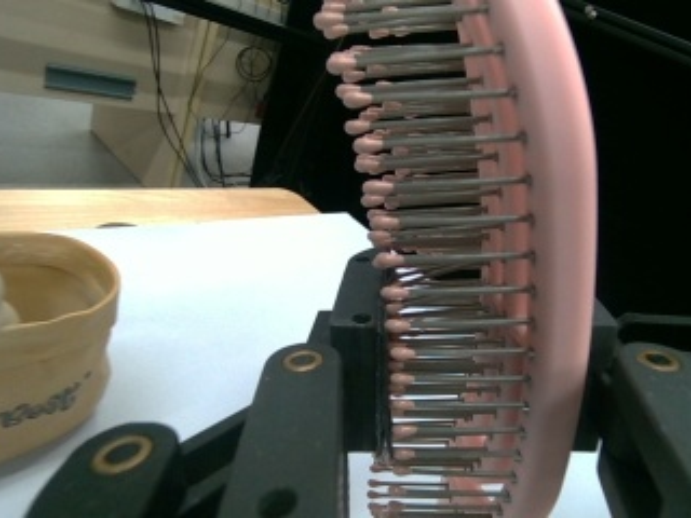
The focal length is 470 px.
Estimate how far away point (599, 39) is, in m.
0.983
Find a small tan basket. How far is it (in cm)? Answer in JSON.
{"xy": [24, 383], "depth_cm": 18.2}
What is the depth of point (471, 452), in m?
0.087
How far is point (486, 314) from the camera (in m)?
0.084
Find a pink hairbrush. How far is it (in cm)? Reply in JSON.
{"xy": [473, 124], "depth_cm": 8.0}
